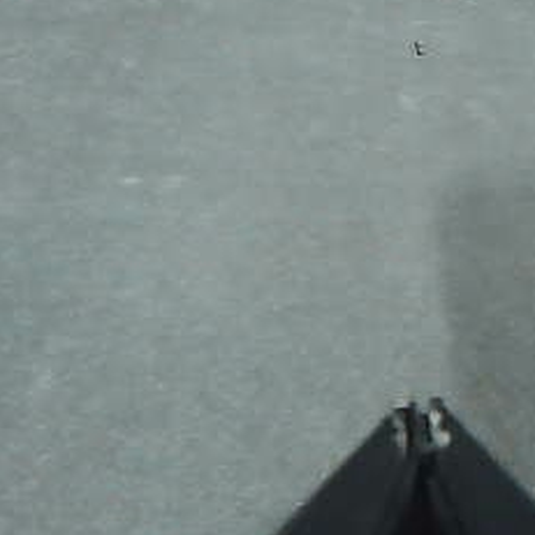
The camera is 21.3 centimetres above the table.
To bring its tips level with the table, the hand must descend 11.6 centimetres.
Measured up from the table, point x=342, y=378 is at 0.0 centimetres.
